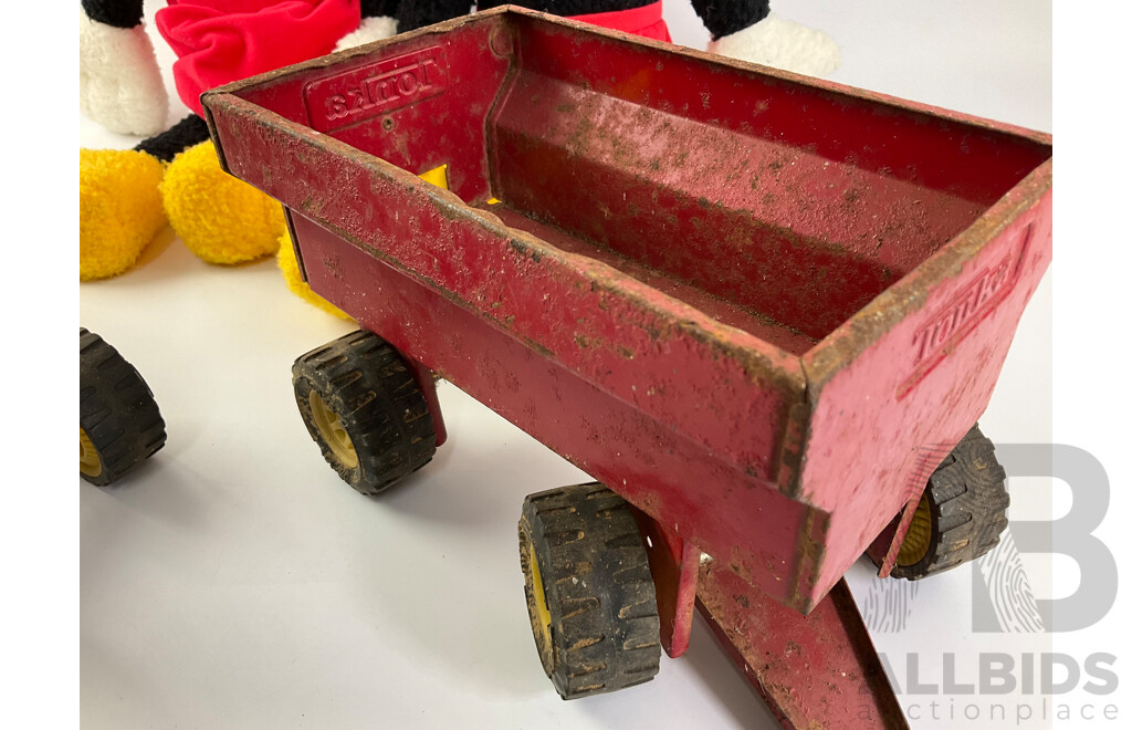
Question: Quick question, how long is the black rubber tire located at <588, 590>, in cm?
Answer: Around 5.1 centimeters.

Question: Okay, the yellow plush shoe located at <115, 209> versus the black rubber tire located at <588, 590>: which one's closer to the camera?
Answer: The black rubber tire.

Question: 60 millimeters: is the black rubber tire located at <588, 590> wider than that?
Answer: No.

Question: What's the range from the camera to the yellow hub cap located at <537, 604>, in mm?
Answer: Around 335 millimeters.

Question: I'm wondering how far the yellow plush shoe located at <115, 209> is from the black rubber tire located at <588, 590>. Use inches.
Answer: Around 10.9 inches.

